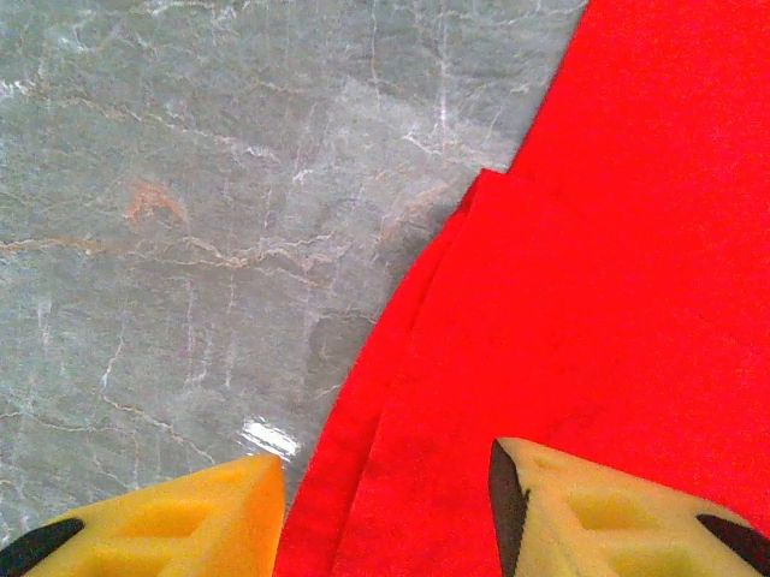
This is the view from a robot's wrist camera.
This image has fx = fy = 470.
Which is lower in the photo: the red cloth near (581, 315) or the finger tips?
The finger tips.
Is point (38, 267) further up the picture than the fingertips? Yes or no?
Yes.
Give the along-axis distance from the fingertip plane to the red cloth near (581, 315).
Around 43 mm.
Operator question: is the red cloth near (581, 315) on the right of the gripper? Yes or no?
Yes.
